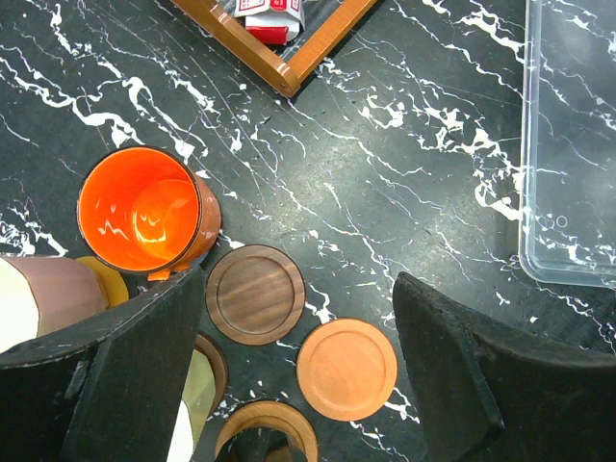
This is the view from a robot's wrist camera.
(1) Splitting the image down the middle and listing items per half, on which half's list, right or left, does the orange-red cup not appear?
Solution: right
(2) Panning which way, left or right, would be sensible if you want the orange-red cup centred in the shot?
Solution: left
